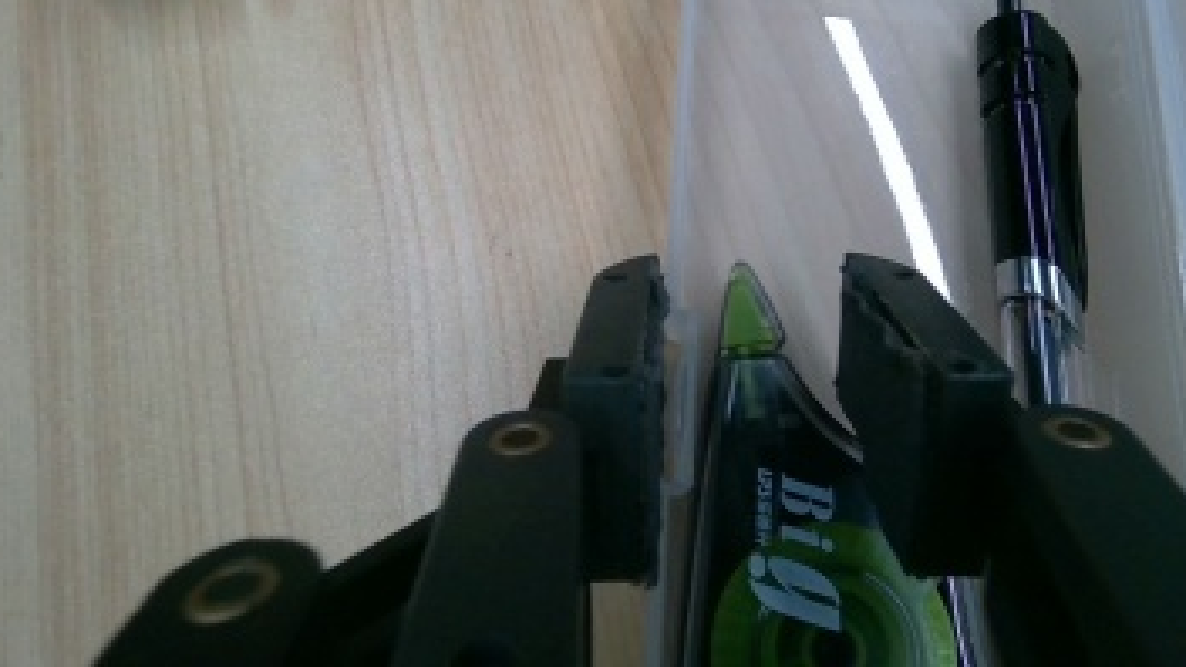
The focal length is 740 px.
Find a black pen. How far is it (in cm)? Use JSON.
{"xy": [1025, 55], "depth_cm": 11.9}
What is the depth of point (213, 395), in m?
0.11
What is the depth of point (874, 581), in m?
0.08
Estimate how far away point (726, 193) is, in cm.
12.1
